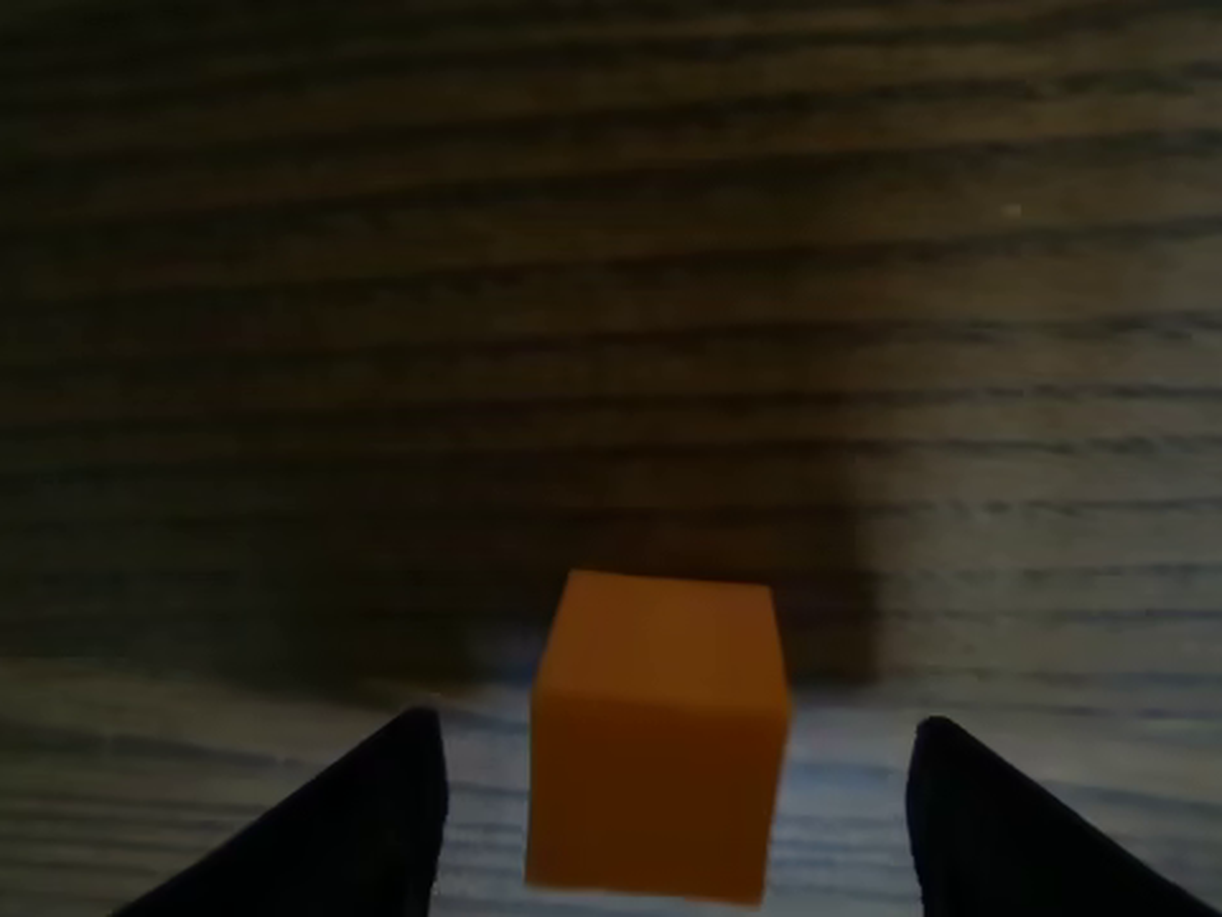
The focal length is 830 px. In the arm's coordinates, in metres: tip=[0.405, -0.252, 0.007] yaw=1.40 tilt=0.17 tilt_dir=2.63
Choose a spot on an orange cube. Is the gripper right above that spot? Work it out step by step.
Orange cube: pixel (660, 691)
Spot straight below the gripper: (668, 766)
Gap right in the image ≈ -0.001 m
Gap up in the image ≈ 0.016 m
Image right, in the arm's axes = (cos(yaw), sin(yaw)) = (cos(1.40), sin(1.40)) = (0.170, 0.985)
Image up, in the arm's axes = (-sin(yaw), cos(yaw)) = (-0.985, 0.170)
Move = gap right · image right + gap up · image up = -0.001 · (0.170, 0.985) + 0.016 · (-0.985, 0.170) = (-0.016, 0.002) m
Target = tip + move = (0.405, -0.252) + (-0.016, 0.002) = (0.389, -0.250) m
Distance to move = √((-0.016)² + 0.002²) = 0.016 m
Lined up (within 0.02 m)? 0.016 < 0.02, so yes
